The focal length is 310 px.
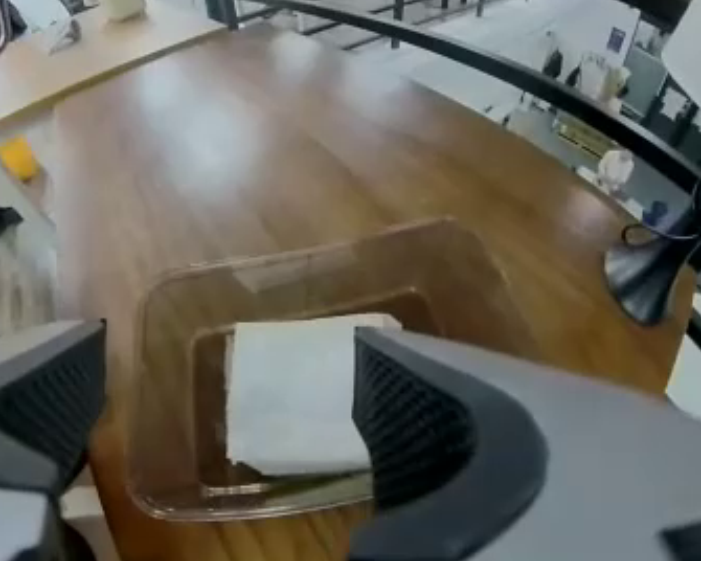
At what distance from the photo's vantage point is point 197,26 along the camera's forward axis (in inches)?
24.50

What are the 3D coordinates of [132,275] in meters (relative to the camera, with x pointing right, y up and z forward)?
(-0.214, -0.007, 0.274)

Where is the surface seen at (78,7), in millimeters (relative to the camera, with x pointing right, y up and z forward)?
(-2156, 2234, 1288)

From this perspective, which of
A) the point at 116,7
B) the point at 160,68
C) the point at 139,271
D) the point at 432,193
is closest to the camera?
the point at 139,271

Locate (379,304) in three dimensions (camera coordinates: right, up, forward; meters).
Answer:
(0.026, -0.022, 0.305)

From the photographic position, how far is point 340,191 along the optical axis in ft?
1.186

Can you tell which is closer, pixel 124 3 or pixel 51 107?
pixel 51 107

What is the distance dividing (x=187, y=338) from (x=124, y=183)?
247 mm

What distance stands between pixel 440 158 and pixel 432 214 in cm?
10.1

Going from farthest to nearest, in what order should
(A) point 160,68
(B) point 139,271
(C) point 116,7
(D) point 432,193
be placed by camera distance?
1. (C) point 116,7
2. (A) point 160,68
3. (D) point 432,193
4. (B) point 139,271

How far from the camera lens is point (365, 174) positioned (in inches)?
14.92

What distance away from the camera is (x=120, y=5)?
630mm

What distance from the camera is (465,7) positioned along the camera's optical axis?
2.554 metres

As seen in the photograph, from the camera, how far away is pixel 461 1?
9.291 ft

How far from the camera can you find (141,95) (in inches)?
17.65

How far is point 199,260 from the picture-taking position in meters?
0.296

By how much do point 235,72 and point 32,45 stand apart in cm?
122.9

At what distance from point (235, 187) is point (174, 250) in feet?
0.359

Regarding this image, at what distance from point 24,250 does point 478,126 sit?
1.844 meters

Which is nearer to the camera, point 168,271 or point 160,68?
point 168,271

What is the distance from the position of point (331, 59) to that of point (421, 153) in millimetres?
326

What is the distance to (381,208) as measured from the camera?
35.6 centimetres

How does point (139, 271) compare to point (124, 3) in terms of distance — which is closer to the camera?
point (139, 271)
